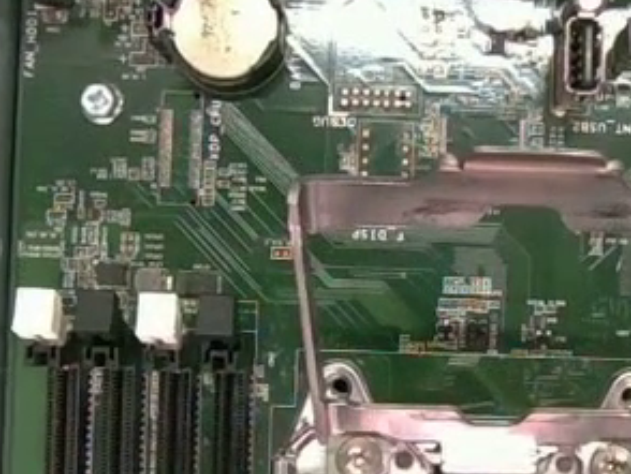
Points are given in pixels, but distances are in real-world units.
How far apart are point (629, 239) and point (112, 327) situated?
96 millimetres

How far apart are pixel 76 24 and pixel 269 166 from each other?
4.6 centimetres

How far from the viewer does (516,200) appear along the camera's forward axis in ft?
0.522

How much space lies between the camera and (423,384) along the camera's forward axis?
6.26 inches

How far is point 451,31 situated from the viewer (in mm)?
164

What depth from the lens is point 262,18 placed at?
16.3 cm

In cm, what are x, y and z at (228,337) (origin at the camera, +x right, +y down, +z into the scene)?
(-1.5, 1.8, 15.1)

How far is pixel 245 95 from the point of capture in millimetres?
168

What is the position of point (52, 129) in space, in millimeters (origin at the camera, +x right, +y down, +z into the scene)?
(-49, -20, 172)

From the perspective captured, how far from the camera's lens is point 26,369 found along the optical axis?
166 millimetres

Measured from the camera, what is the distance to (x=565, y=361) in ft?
0.512

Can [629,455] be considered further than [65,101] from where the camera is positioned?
No

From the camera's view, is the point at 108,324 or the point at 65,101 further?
the point at 65,101

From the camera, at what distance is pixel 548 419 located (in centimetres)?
15.1

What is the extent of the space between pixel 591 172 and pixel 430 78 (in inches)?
1.41

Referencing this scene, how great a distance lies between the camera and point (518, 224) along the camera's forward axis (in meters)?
0.159

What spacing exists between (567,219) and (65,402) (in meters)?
0.100

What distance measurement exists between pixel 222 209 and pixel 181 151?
14mm

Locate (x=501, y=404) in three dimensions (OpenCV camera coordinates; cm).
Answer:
(3.5, 3.2, 15.7)

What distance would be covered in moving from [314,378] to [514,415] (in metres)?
0.038
